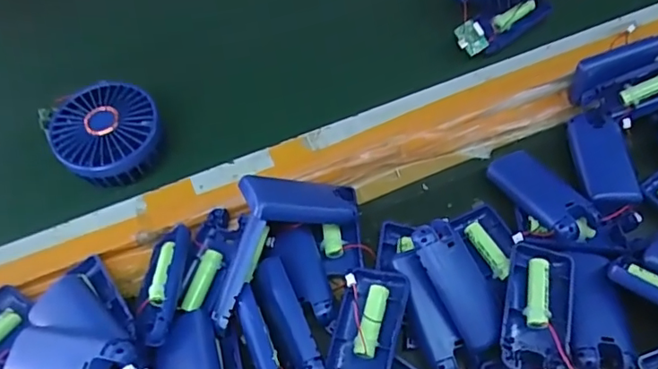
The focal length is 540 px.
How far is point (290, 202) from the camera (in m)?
0.407
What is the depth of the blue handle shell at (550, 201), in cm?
44.1
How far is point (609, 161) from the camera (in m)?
0.453
